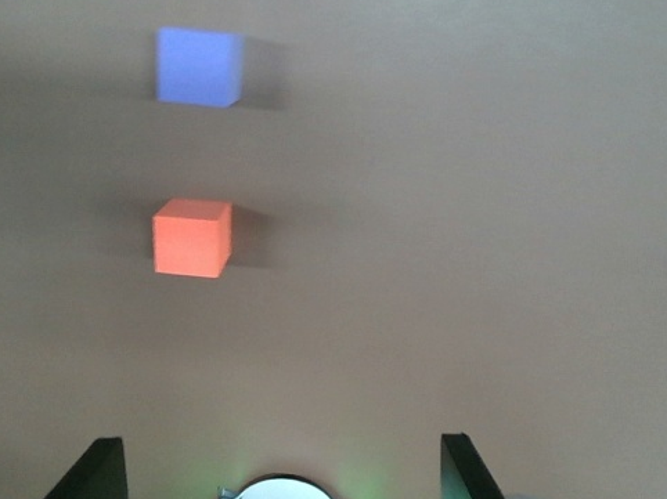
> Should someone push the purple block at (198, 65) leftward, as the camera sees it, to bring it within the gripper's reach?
No
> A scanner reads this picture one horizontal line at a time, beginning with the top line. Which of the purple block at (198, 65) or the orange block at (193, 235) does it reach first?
The purple block
